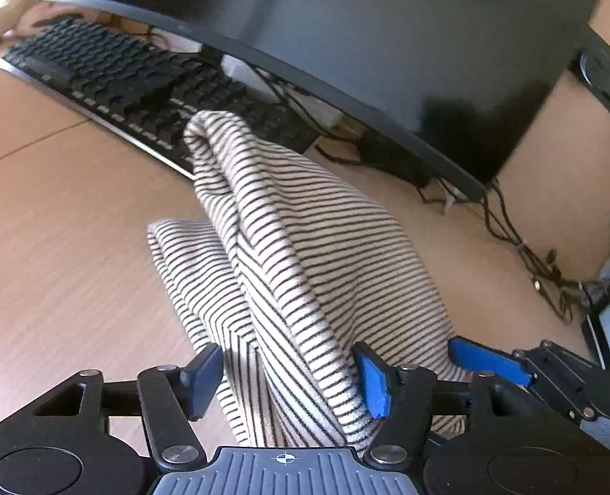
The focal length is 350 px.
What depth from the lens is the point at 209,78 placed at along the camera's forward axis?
32.7 cm

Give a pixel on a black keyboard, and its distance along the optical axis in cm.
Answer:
[132,81], 29.0 cm

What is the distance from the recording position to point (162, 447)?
0.196 ft

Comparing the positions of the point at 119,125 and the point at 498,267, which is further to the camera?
the point at 498,267

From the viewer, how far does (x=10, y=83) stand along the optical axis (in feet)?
0.906

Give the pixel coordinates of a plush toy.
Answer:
[0, 11]

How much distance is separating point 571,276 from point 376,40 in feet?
1.659

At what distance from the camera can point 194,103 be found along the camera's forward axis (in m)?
0.296

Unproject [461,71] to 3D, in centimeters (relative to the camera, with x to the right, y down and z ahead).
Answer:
(13.2, -15.0, 25.2)

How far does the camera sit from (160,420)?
0.230ft

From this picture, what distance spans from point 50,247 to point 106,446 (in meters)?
0.171

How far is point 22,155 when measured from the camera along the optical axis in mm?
215

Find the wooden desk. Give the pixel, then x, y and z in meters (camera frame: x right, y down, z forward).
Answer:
(23, 237), at (-0.174, -0.010, 0.171)

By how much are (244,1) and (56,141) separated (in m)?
0.219

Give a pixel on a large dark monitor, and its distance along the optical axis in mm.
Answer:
(377,25), 261 mm

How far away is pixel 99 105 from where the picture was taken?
0.885ft

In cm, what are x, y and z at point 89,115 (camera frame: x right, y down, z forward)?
(-19.7, -12.8, 27.1)

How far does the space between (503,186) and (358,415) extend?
0.480 metres

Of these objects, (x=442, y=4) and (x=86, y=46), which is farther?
(x=86, y=46)

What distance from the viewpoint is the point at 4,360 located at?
119 mm

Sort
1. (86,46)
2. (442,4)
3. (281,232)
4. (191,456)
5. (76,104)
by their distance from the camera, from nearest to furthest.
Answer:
1. (191,456)
2. (281,232)
3. (442,4)
4. (76,104)
5. (86,46)
